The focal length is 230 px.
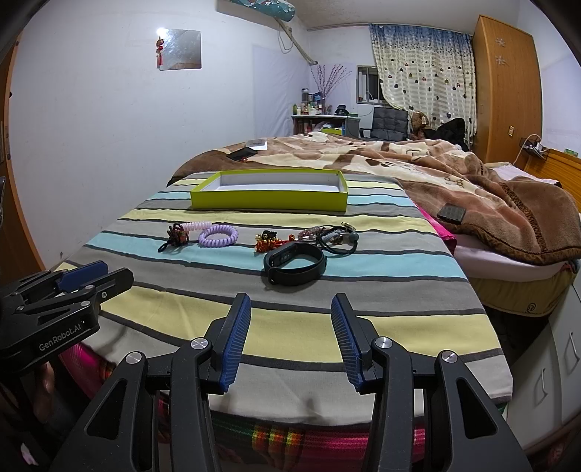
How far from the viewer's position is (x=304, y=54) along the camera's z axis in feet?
7.64

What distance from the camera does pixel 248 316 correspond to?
0.11 meters

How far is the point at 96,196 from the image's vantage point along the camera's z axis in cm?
108.9

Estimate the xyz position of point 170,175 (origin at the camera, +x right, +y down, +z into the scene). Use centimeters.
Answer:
(-93.0, -47.9, 155.0)

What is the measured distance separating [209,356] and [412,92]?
2950 millimetres

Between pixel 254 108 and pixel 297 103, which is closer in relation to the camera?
pixel 254 108

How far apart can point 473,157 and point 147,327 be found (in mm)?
1583

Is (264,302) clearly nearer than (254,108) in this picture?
Yes

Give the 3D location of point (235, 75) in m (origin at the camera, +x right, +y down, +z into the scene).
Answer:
(-0.511, -1.512, 1.707)

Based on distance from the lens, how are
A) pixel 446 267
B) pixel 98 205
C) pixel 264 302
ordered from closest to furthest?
pixel 264 302 → pixel 446 267 → pixel 98 205

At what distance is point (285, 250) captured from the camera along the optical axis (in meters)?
0.25

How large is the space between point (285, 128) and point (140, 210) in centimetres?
250.9

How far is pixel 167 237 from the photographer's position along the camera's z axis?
11.96 inches

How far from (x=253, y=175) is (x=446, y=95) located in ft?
8.80

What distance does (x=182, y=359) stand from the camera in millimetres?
64

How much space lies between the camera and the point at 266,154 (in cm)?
108.7

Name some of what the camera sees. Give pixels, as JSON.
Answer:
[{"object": "black wristband", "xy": [295, 262]}]

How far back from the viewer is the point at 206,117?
5.386 feet
